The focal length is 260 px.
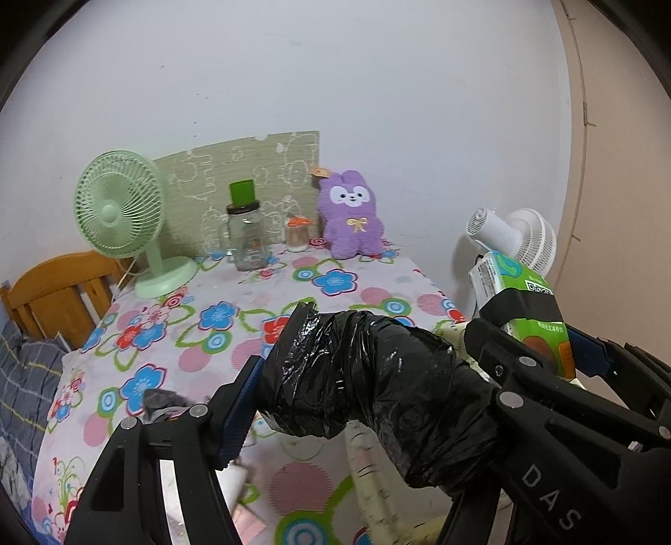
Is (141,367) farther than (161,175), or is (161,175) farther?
(161,175)

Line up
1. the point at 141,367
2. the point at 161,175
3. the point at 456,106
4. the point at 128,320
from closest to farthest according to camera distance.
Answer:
the point at 141,367, the point at 161,175, the point at 128,320, the point at 456,106

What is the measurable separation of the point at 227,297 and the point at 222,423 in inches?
16.39

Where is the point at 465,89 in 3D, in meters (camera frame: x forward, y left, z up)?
(0.512, -0.375, 0.597)

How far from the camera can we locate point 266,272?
0.521 metres

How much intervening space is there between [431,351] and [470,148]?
802mm

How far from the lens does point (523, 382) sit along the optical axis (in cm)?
6.1

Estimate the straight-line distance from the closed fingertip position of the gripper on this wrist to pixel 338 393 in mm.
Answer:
52

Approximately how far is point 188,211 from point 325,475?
25.11 inches

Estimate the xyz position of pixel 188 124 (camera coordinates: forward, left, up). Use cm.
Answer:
(43.9, 35.7, 40.0)

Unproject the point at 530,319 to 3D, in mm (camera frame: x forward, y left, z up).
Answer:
(94, -88, -12)

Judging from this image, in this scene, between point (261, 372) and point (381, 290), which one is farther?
point (381, 290)

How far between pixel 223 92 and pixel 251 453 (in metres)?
0.685

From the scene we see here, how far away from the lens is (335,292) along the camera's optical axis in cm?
44.8

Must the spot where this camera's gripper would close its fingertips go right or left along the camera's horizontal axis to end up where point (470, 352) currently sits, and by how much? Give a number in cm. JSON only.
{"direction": "right", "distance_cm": 6.2}

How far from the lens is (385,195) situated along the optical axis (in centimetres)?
65.6

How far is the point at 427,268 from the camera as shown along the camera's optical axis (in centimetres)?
81.2

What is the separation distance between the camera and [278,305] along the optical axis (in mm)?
421

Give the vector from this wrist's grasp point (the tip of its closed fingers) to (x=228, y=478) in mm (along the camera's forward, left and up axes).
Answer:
(28, 90, -119)

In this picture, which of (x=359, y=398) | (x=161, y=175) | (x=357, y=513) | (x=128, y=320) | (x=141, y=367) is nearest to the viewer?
(x=359, y=398)

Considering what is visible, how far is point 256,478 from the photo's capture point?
0.187 m

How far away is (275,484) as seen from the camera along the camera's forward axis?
0.183 m

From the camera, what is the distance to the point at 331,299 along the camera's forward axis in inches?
16.98

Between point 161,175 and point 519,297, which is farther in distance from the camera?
point 161,175

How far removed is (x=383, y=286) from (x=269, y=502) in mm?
379

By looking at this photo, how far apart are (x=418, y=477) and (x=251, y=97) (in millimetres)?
676

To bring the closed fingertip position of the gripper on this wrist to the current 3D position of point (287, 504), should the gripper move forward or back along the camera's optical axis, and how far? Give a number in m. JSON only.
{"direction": "forward", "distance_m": 0.036}
